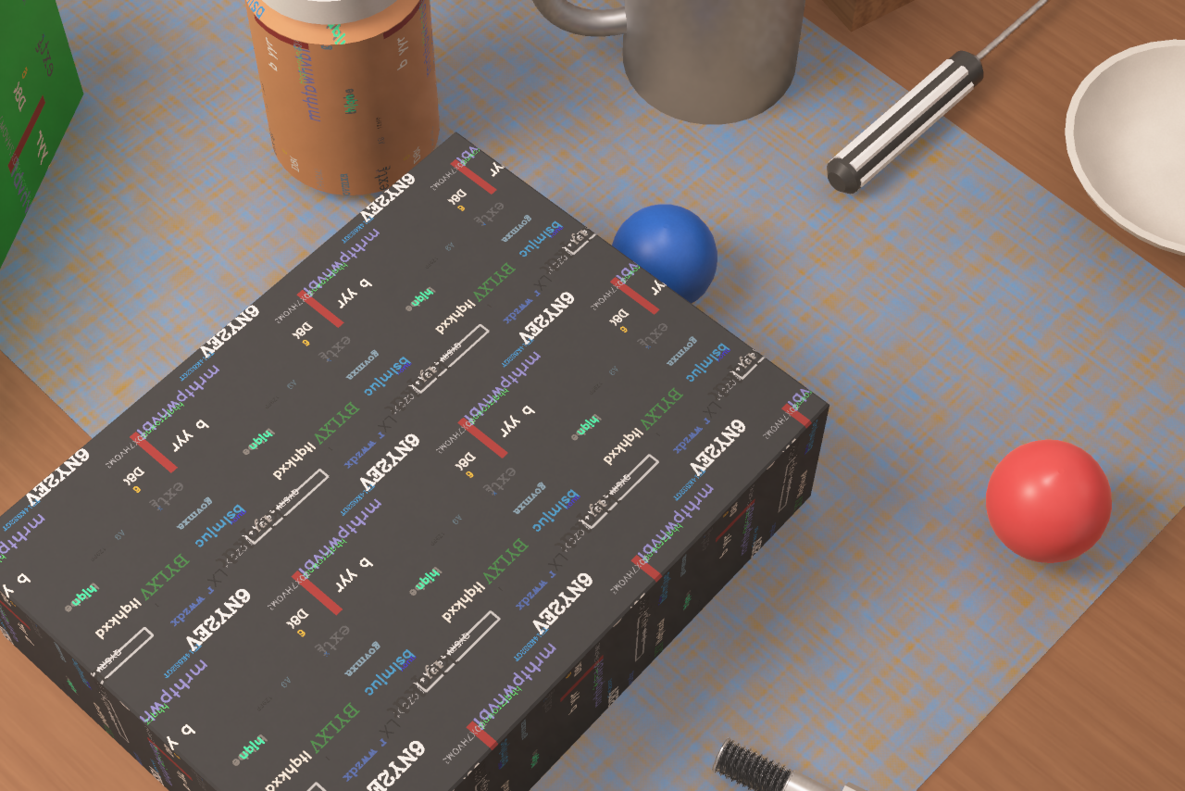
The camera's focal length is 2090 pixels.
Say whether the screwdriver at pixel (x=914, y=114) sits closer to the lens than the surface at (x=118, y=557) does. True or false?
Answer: False.
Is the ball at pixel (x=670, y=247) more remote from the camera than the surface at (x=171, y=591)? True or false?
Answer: True.
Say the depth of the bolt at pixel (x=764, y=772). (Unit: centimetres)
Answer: 63.2
